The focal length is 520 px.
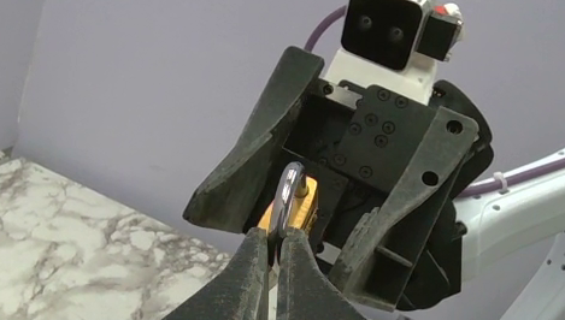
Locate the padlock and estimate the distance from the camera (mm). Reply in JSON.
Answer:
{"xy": [290, 207], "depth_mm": 156}

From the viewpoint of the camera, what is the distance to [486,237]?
15.17 inches

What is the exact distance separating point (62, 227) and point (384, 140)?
640mm

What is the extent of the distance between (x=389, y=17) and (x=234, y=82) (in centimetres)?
57.4

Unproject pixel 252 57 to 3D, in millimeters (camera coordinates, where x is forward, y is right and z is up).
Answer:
(815, -46, 159)

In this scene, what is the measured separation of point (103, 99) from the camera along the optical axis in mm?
893

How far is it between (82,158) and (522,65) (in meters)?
0.73

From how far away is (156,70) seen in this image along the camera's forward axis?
2.809 feet

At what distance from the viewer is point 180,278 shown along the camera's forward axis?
2.517 ft

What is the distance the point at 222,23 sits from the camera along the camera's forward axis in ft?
2.66

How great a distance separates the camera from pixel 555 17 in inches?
27.68

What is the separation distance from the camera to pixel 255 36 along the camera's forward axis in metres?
0.81

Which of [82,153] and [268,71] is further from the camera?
[82,153]

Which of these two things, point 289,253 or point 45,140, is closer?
point 289,253

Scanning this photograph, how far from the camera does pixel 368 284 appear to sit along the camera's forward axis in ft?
0.78

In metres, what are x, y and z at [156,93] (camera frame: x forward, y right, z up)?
(0.868, -0.207, 0.109)

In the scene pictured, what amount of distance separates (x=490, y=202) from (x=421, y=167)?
0.19 m

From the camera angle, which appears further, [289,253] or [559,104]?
[559,104]
